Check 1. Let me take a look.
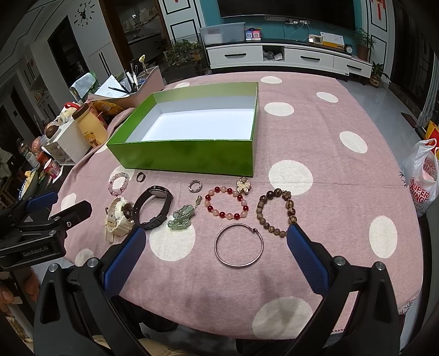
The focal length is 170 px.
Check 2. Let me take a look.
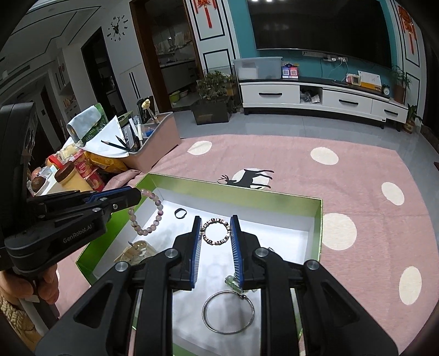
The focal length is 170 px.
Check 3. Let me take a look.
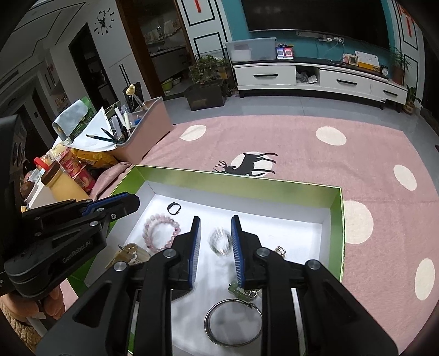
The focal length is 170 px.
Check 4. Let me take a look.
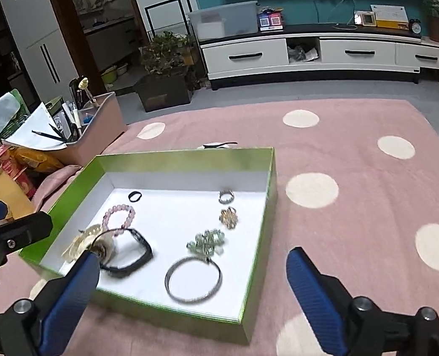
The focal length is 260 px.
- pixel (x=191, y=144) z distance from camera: 19 in
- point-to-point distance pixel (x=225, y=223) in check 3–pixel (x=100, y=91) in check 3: 165 in
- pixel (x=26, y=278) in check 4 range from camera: 11 in
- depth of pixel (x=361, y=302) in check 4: 3 in
